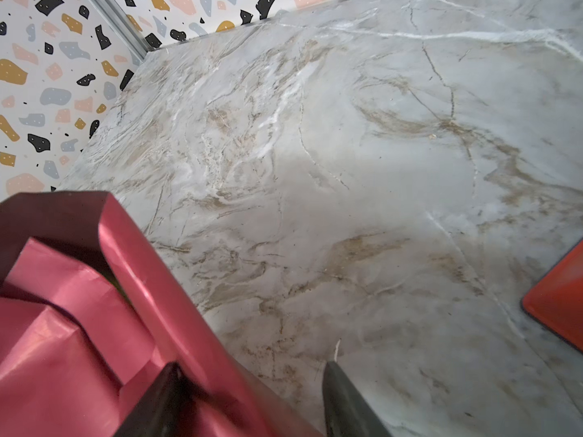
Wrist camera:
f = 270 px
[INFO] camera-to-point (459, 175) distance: 23cm
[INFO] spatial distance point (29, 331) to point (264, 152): 25cm
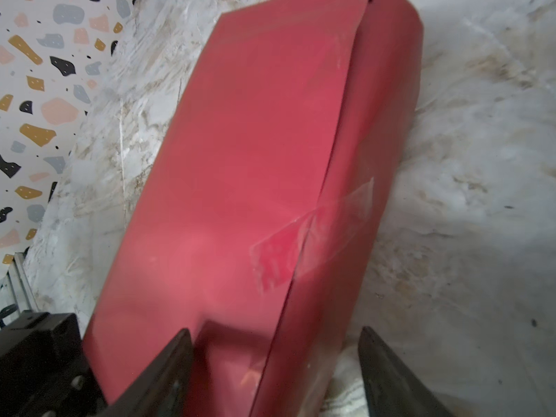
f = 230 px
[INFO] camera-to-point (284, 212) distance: 9cm
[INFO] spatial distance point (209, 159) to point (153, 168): 5cm
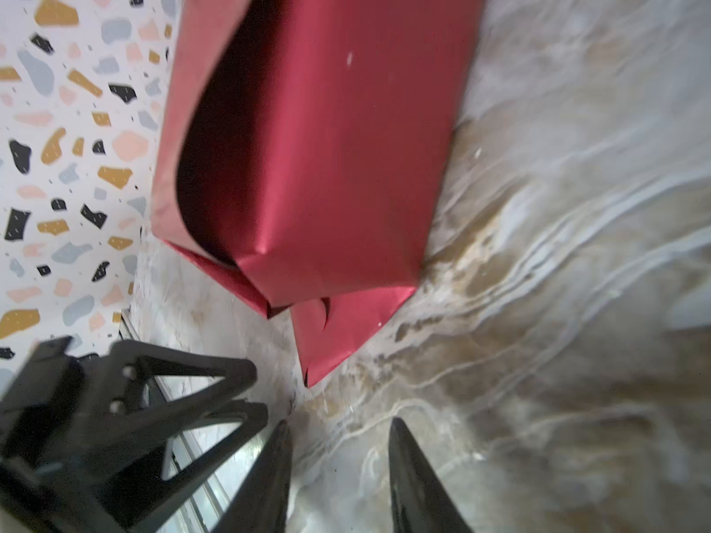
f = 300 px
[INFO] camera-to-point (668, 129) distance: 8cm
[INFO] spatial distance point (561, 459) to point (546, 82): 11cm
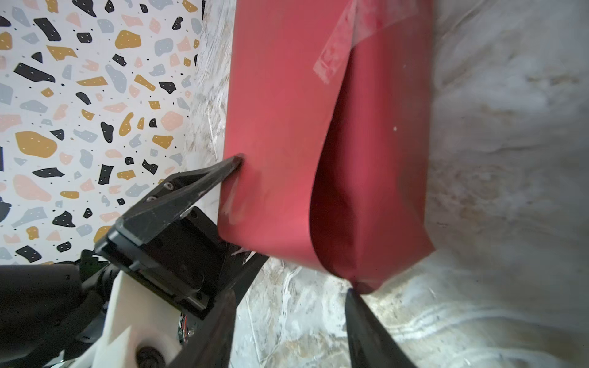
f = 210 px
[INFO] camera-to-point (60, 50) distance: 48cm
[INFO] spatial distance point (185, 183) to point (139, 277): 7cm
